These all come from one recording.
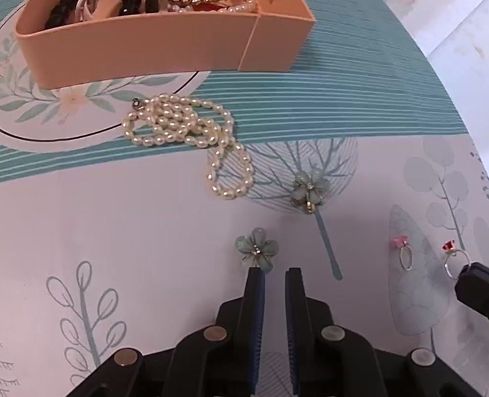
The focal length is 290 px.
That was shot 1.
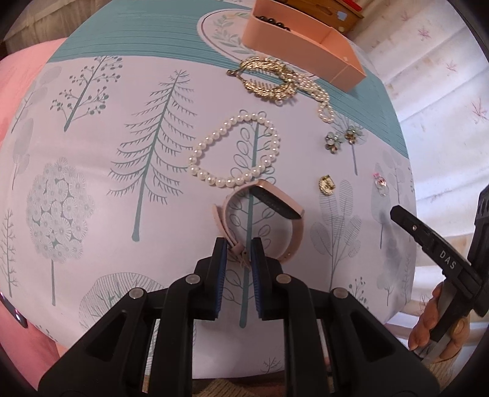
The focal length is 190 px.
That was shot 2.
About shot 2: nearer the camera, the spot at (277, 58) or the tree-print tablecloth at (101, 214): The tree-print tablecloth at (101, 214)
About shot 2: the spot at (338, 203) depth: 0.178 metres
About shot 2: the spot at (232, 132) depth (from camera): 0.158 metres
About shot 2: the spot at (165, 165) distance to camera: 0.137 metres
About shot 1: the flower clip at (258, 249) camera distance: 0.148 metres
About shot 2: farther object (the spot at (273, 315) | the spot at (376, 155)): The spot at (376, 155)
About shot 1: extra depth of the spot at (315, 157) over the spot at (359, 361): 0.112 metres
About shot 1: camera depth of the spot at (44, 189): 0.130 metres
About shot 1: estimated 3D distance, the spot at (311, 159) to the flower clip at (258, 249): 0.065 metres
